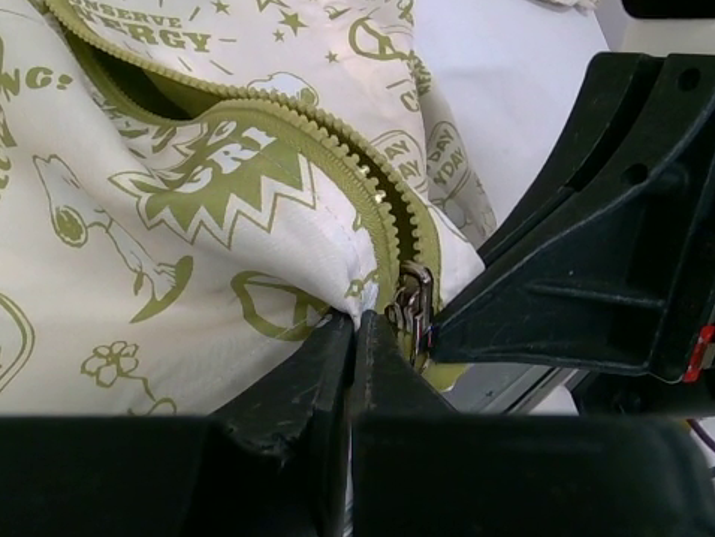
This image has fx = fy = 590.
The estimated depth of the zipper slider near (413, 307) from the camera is 16.3 centimeters.
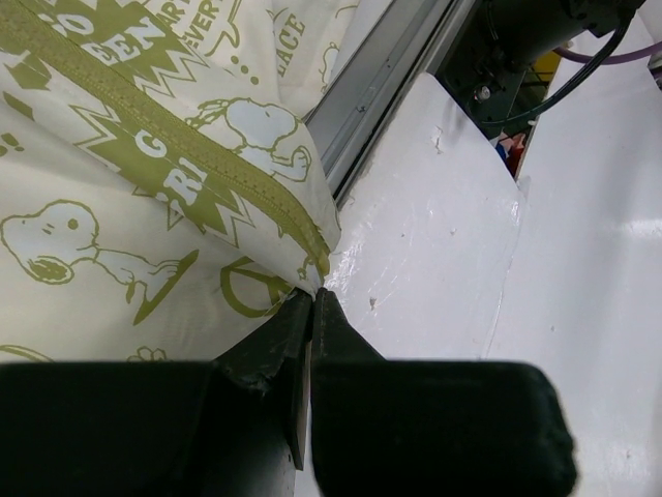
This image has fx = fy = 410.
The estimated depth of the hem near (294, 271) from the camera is 14.9 centimeters.
